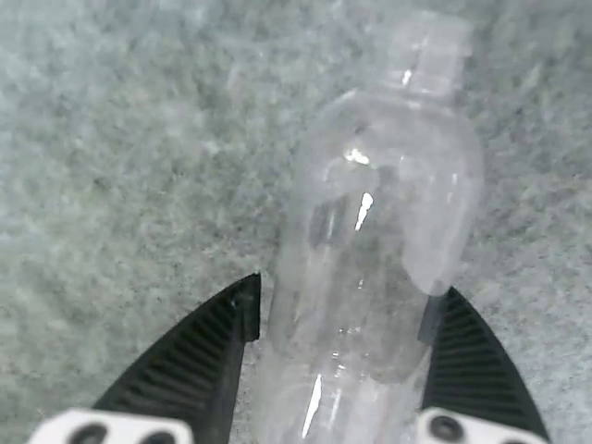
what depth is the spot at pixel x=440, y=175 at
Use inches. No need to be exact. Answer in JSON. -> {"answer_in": 4}
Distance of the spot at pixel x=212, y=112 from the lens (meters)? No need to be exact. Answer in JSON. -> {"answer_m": 0.11}
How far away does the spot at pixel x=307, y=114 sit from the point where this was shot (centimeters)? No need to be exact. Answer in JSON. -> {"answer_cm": 11}
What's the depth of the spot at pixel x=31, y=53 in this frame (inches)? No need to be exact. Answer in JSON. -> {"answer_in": 4}
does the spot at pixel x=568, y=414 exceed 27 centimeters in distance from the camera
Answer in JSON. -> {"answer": false}
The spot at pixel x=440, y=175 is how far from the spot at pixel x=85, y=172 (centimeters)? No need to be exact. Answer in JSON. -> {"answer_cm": 9}
